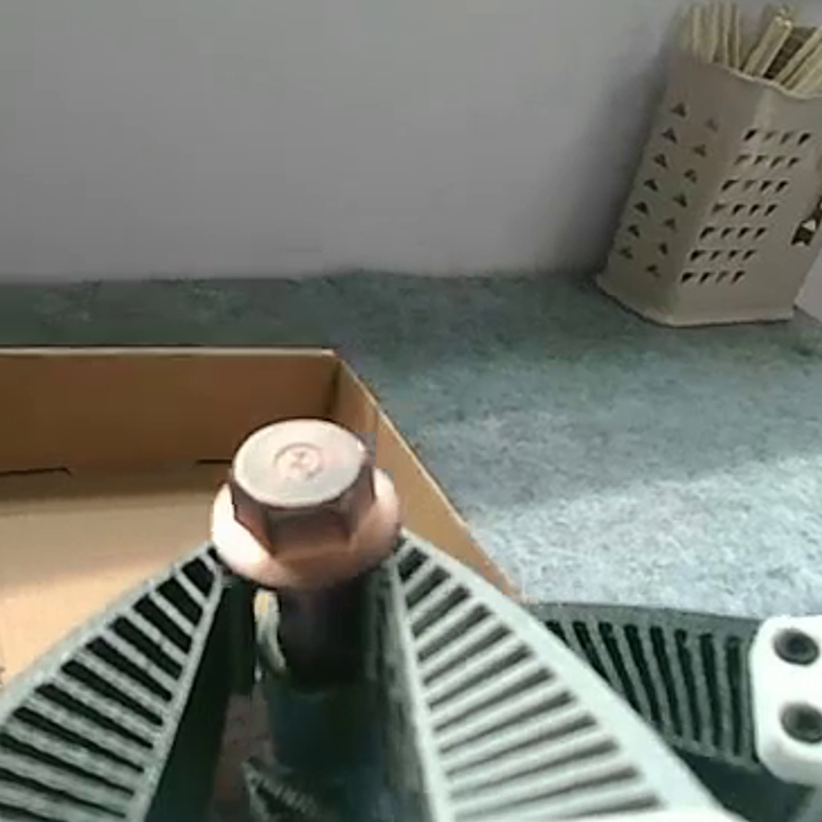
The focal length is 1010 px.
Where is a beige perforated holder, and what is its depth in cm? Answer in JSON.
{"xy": [751, 152], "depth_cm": 59.9}
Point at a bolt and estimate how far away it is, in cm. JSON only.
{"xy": [305, 498], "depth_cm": 11.1}
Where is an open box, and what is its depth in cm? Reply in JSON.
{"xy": [145, 381], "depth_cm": 37.1}
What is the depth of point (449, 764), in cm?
8.8
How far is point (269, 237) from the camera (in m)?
0.564
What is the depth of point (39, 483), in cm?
37.0
